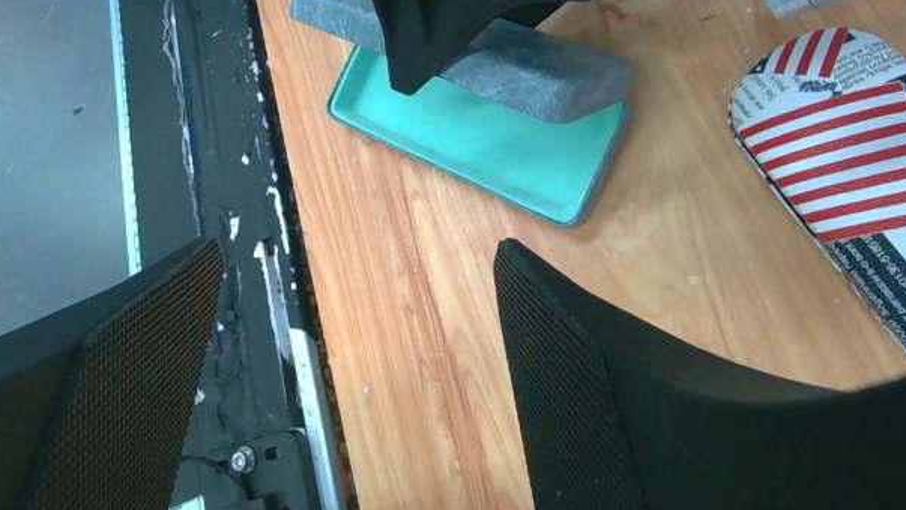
### How much further along its pointing direction must the tool tip go to reach the level of the flag-patterned case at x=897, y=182, in centimetres? Tell me briefly.
The flag-patterned case: 6.0cm.

### How much further along its pointing direction must the tool tip go to reach the level of the teal tray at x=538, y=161, in centimetres? Tell me briefly.
The teal tray: 12.9cm.

### Tell me the sideways offset of the teal tray relative to the end effector. Measure in centimetres. Tell me briefly.
Just about 8.3cm to the right.

